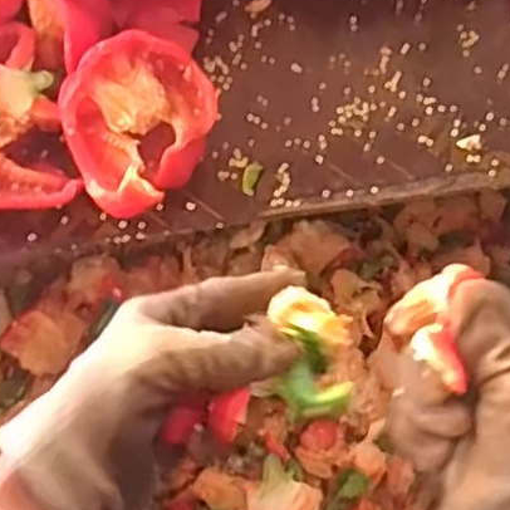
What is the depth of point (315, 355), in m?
0.38
